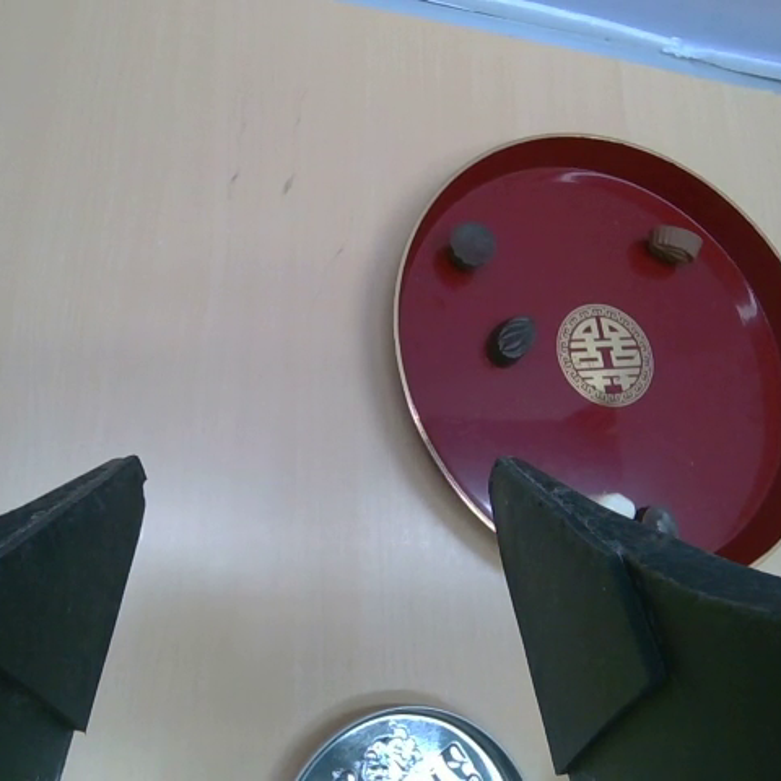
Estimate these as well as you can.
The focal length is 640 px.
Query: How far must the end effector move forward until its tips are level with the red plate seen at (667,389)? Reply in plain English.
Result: Along where the gripper points, the separation between its tips and the red plate seen at (667,389) is 185 millimetres.
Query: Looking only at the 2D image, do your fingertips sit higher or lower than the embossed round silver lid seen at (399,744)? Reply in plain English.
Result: In the 2D image, the fingertips appear higher than the embossed round silver lid seen at (399,744).
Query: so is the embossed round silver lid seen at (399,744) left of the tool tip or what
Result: No.
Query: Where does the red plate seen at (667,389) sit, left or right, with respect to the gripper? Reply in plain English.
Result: The side of the gripper that the red plate seen at (667,389) is on is the right.
